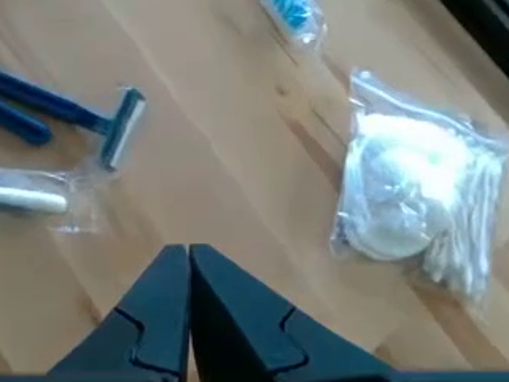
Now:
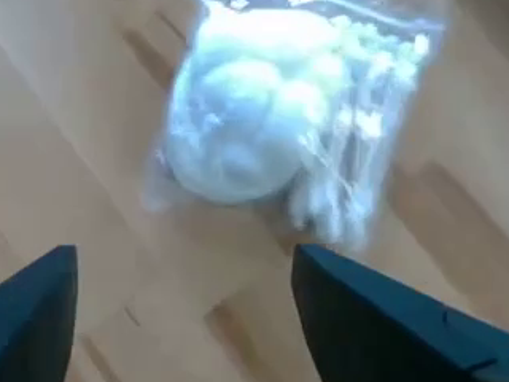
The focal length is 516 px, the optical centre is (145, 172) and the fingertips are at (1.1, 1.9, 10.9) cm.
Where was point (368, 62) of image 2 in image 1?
[475, 162]
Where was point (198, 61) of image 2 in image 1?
[368, 146]
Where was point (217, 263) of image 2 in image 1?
[373, 308]
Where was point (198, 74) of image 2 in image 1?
[368, 156]
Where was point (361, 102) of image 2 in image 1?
[476, 188]
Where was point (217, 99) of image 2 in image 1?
[388, 175]
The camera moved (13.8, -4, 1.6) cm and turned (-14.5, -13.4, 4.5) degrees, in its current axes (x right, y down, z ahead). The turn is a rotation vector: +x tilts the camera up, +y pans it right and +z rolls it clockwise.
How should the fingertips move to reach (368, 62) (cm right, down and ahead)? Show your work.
Match in image 1: (475, 162)
Lens distortion: small
Without the rotation = (475, 162) rotated by (14.5, 13.4, -4.5) degrees = (696, -29)
Disparity in x = 696 - 368 = 328 px
Pixels from centre = 696 - 145 = 551 px
Depth = (focal length * move right - pixels from centre * move ahead) / disparity = (516 * 13.8 - 551 * 1.6) / 328 = (7120.8 - 881.6) / 328 = 6239.2 / 328 = 19.0 cm
Right of the camera = (x - centre x) * depth / focal length = (368 - 145) * 19.0 / 516 = 8.2 cm
Down from the camera = (y - centre y) * depth / focal length = (62 - 172) * 19.0 / 516 = -4.1 cm
From the fingertips = (right, down, depth) - fingertips = (8.2, -4.1, 19.0) - (1.1, 1.9, 10.9) = (7.1, -6.0, 8.1) cm
Is that point where the fingertips would close? no
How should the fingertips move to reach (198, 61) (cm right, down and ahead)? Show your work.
Match in image 1: (368, 146)
Lens distortion: small
Without the rotation = (368, 146) rotated by (14.5, 13.4, -4.5) degrees = (540, -32)
Disparity in x = 540 - 198 = 342 px
Pixels from centre = 540 - 145 = 395 px
Depth = (focal length * move right - pixels from centre * move ahead) / disparity = (516 * 13.8 - 395 * 1.6) / 342 = (7120.8 - 632) / 342 = 6488.8 / 342 = 19.0 cm
Right of the camera = (x - centre x) * depth / focal length = (198 - 145) * 19.0 / 516 = 2.0 cm
Down from the camera = (y - centre y) * depth / focal length = (61 - 172) * 19.0 / 516 = -4.1 cm
From the fingertips = (right, down, depth) - fingertips = (2.0, -4.1, 19.0) - (1.1, 1.9, 10.9) = (0.9, -6.0, 8.1) cm
Is that point where the fingertips would close? no
